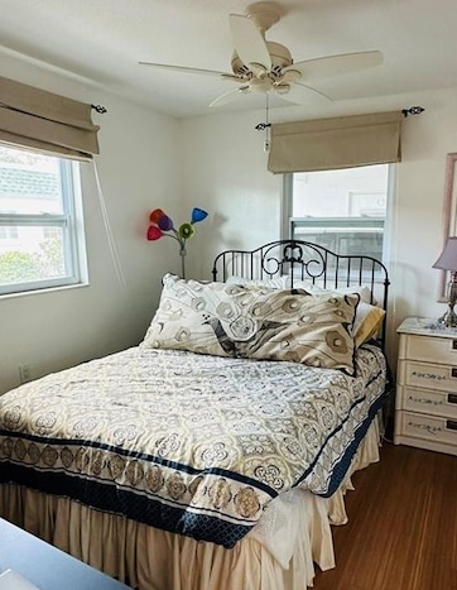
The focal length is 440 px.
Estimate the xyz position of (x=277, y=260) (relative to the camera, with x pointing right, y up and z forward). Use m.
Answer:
(0.42, 0.28, 3.67)

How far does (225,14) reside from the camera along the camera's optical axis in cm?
202

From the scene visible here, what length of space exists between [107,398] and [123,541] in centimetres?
60

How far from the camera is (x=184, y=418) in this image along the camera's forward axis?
5.95 feet

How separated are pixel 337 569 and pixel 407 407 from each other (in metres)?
1.28

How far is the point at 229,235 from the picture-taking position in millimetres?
3882

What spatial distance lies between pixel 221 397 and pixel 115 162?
2.11m

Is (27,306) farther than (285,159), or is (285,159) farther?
(285,159)

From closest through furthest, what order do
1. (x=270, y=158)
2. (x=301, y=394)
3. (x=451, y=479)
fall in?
1. (x=301, y=394)
2. (x=451, y=479)
3. (x=270, y=158)

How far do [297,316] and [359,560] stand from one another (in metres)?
1.31

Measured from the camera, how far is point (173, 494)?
1578 mm

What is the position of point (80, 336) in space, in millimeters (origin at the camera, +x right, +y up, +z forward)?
(-1023, -297, 3206)

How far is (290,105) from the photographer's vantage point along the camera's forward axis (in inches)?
135

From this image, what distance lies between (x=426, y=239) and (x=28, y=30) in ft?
8.79

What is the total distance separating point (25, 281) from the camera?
2.93 m

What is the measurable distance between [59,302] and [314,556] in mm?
2182

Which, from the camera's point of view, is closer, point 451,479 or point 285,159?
point 451,479

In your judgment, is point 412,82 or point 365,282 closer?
point 412,82

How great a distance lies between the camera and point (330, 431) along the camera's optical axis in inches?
75.6

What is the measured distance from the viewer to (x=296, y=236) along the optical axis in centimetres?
363

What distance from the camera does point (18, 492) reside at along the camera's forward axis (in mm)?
2050

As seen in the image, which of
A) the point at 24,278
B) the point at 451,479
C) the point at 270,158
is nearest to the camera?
the point at 451,479

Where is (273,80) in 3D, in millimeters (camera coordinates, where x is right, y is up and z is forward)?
(214, 976, 2036)
